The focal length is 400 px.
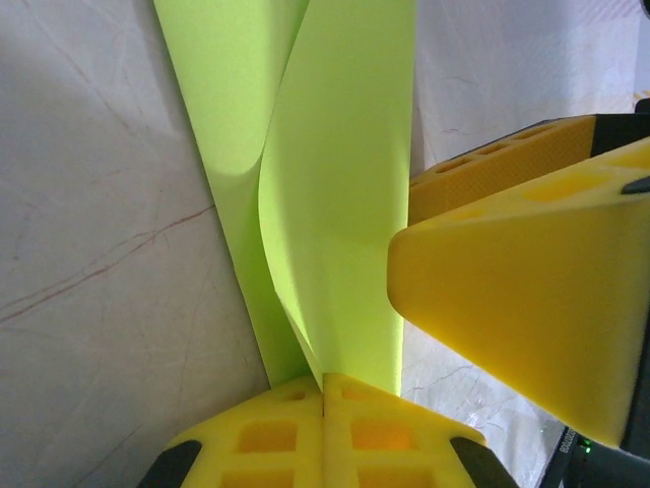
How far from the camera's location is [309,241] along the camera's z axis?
0.082m

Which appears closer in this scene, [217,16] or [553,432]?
[217,16]

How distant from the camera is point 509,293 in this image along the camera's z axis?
2.26 inches

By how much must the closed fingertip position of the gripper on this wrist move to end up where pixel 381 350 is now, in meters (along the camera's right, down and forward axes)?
(0.015, -0.009, 0.006)

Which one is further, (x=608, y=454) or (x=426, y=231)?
(x=608, y=454)

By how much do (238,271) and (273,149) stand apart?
2.4cm

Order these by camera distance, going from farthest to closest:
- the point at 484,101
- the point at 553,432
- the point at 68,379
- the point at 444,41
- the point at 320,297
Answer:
the point at 553,432
the point at 484,101
the point at 444,41
the point at 320,297
the point at 68,379

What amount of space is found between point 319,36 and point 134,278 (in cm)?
5.7

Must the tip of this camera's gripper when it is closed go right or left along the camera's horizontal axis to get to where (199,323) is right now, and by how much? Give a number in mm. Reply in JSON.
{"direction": "left", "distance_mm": 23}

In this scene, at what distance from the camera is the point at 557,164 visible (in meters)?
0.102

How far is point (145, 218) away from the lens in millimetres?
63

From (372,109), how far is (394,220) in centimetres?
2.6

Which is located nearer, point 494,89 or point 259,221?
point 259,221

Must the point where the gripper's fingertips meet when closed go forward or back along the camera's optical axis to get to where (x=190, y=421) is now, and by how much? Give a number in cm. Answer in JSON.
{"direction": "back", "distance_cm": 2.0}

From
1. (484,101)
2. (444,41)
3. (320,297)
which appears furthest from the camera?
(484,101)

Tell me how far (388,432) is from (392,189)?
52 mm

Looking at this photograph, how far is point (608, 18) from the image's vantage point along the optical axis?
29.8cm

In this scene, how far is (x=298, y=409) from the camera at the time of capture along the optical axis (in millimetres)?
74

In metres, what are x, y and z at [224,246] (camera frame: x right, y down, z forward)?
(-0.018, 0.000, 0.075)

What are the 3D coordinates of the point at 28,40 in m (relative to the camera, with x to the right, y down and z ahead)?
(-0.037, -0.026, 0.050)

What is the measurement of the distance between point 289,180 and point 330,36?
30 millimetres

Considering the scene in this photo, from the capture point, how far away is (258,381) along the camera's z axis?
0.084 metres

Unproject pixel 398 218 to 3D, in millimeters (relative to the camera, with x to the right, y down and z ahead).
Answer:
(19, -7, 96)

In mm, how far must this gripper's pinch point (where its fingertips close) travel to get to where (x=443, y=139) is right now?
89

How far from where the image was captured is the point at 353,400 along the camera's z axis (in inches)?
3.07

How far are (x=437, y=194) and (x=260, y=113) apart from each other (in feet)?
0.168

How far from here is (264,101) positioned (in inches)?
2.91
